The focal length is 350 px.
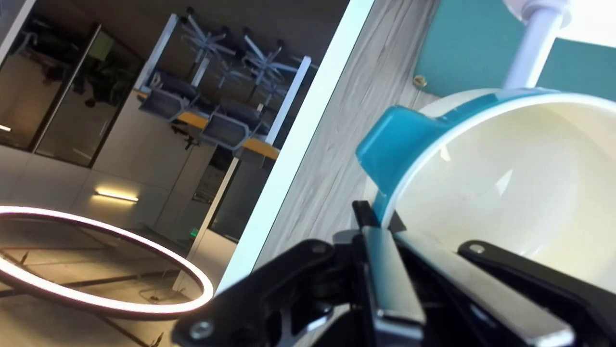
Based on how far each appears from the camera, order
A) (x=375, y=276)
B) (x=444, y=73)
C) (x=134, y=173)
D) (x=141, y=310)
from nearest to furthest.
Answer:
(x=375, y=276)
(x=444, y=73)
(x=141, y=310)
(x=134, y=173)

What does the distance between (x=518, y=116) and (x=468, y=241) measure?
0.239 ft

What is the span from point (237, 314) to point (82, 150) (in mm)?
5628

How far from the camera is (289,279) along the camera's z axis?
97mm

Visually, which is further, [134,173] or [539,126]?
[134,173]

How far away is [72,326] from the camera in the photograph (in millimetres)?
3222

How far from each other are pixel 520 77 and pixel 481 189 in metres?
0.179

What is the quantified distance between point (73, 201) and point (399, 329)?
5681mm

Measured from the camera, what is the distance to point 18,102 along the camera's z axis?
428.6 centimetres

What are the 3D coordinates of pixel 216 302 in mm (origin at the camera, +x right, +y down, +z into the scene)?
(-23, 31, 86)

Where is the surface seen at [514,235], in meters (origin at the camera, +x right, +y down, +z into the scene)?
(0.109, 0.032, 0.189)

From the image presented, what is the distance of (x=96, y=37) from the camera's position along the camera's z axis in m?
4.668

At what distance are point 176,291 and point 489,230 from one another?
477.4 centimetres

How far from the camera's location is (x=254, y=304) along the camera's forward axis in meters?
0.086

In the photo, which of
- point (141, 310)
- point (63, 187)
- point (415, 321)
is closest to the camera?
point (415, 321)

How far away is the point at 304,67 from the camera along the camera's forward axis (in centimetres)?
362.2

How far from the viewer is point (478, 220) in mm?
187

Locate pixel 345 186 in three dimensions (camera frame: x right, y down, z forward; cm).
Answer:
(14.2, 4.6, 140.8)

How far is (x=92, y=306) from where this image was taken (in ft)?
7.576

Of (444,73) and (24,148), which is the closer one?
(444,73)

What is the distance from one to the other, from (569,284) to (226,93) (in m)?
4.879

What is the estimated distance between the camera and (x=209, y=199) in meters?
5.508

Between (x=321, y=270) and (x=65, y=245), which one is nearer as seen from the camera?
(x=321, y=270)
